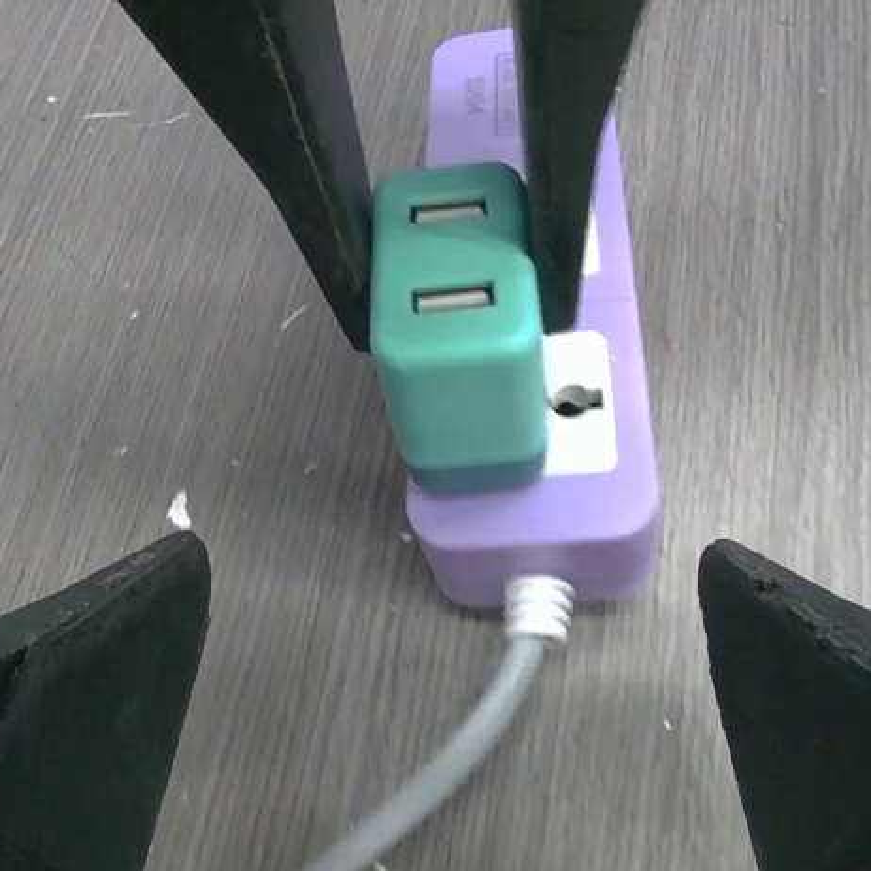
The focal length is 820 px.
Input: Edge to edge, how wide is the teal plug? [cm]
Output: 2.6
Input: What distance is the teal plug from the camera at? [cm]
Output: 11.9
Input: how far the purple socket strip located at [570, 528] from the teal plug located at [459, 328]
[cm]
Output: 5.0
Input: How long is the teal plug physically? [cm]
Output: 5.6
